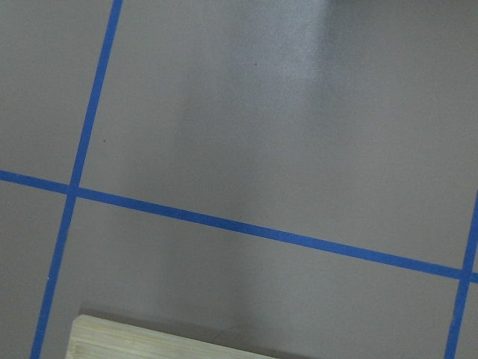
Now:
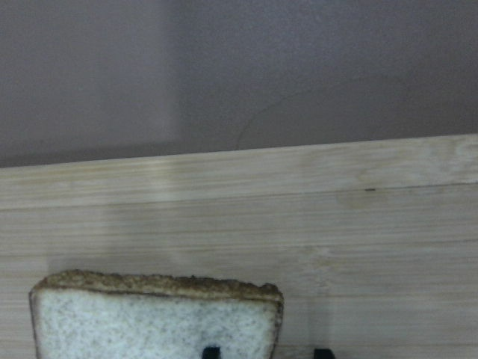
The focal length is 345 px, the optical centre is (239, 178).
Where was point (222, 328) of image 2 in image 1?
out of view
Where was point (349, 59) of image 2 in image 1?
[271, 317]
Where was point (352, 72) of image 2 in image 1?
[271, 323]
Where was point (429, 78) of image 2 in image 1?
[302, 336]
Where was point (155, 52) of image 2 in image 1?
[188, 285]
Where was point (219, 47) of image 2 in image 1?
[218, 293]
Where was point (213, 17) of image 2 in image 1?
[219, 279]
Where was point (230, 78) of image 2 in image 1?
[218, 308]
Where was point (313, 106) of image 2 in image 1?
[251, 332]
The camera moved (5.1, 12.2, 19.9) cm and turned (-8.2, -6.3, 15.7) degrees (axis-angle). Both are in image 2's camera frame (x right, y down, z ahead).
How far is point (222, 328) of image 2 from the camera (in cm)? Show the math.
In image 1: out of view, so can't triangulate
Estimated depth ≈ 14.3 cm
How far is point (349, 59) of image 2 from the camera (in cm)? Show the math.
In image 1: (271, 317)
Lens distortion: small
With the camera's turn undone = (271, 317) rotated by (8.2, 6.3, -15.7) degrees = (336, 247)
Shift in y = 247 - 59 = 188 px
Pixels from centre = 247 - 178 = 69 px
Depth = (focal length * move down - pixels from centre * move ahead) / shift = (345 * 12.2 - 69 * 19.9) / 188 = (4209 - 1373.1) / 188 = 2835.9 / 188 = 15.1 cm
